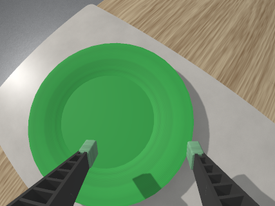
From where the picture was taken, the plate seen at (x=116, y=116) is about 0.22 metres away.
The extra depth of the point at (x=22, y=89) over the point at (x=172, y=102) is 0.04 metres.
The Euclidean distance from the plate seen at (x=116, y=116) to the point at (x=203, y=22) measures 0.20 metres.
